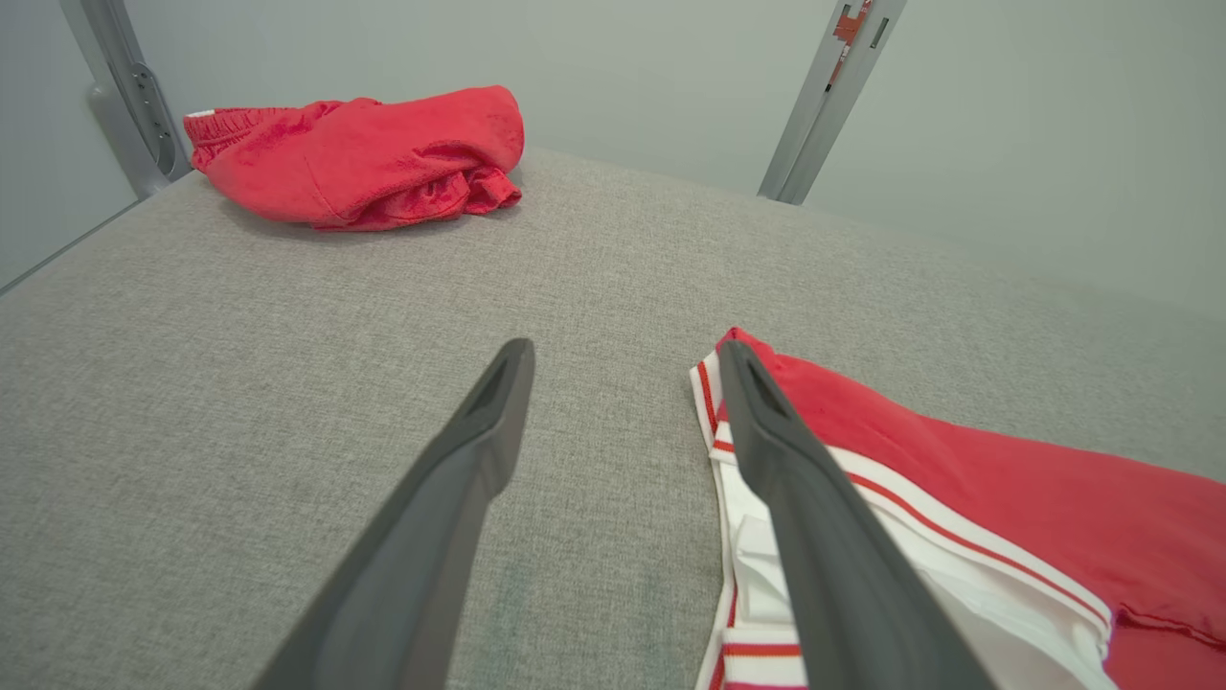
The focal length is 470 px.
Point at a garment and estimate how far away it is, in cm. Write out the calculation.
Pixel: (359, 164)
Edges: (208, 177), (521, 151)
Span in pixels = √((521 - 208)² + (177 - 151)²) = 314 px
Actual span ≈ 18.2 cm
Depth = focal length × actual span / span in pixels = 470 × 18.2 / 314 = 27.2 cm
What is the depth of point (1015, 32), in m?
0.55
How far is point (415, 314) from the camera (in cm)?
23.5
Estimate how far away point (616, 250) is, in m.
0.30
